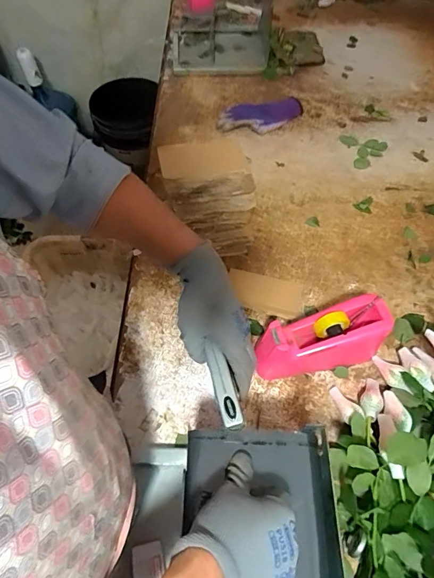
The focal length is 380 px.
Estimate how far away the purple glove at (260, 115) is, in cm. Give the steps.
Edge pixels: (217, 124), (303, 111)
True size ≈ 20.5 cm
Size in pixels = √((303 - 217)² + (124 - 111)²) = 87 px
Distance = focal length × true size / size in pixels = 380 × 20.5 / 87 = 89.5 cm
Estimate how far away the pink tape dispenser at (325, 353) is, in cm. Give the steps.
Edge pixels: (256, 360), (394, 320)
True size ≈ 22.3 cm
Size in pixels = √((394 - 256)² + (360 - 320)²) = 144 px
Distance = focal length × true size / size in pixels = 380 × 22.3 / 144 = 58.8 cm
